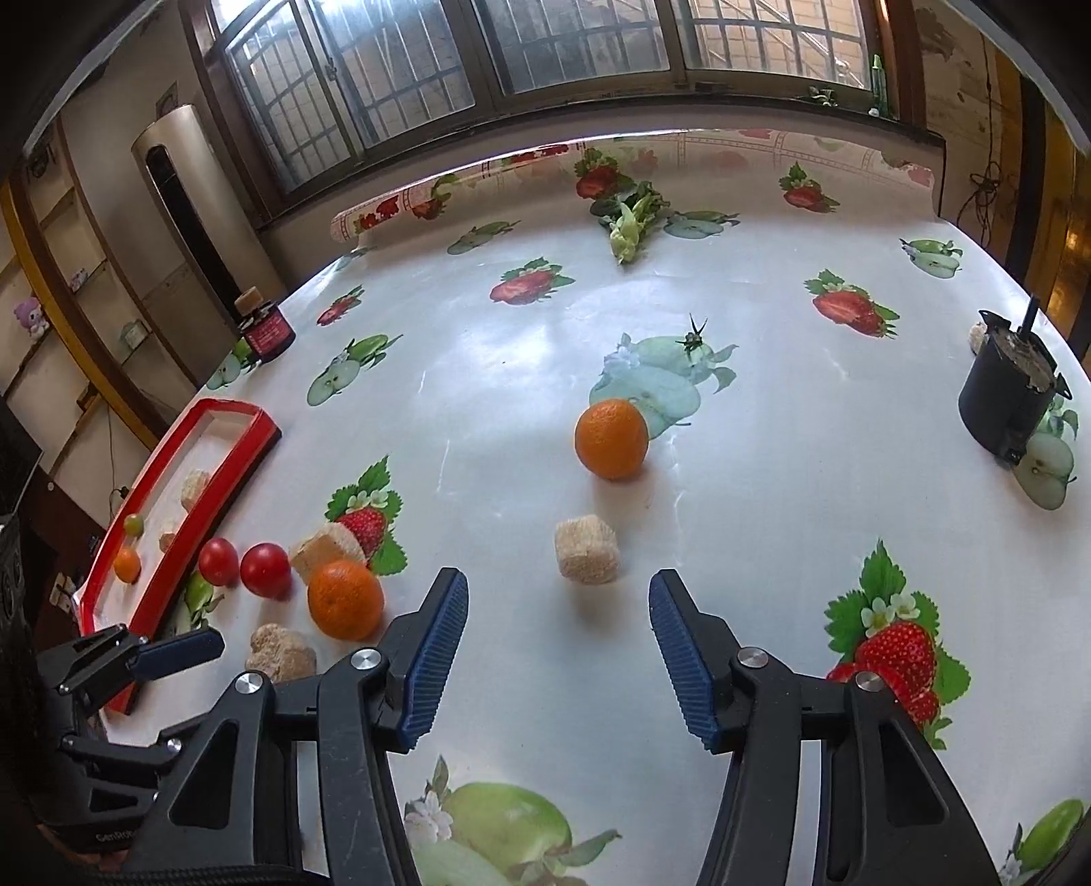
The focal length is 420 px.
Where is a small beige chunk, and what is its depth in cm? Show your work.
Position in the image: (588, 558)
Edges: (556, 557), (617, 544)
Size in the image = sqrt((617 - 556)^2 + (557 - 544)^2) = 62 px
True size: about 2.3 cm
Distance from the camera = focal length * true size / size in the image = 420 * 2.3 / 62 = 15.6 cm
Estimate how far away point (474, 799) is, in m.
0.121
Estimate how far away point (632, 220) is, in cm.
32.6
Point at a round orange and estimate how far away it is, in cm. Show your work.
Position in the image: (611, 432)
Edges: (611, 399), (611, 480)
Size in the image = 480 - 399 = 81 px
True size: about 3.6 cm
Distance from the camera = focal length * true size / size in the image = 420 * 3.6 / 81 = 18.7 cm
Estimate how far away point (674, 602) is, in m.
0.100
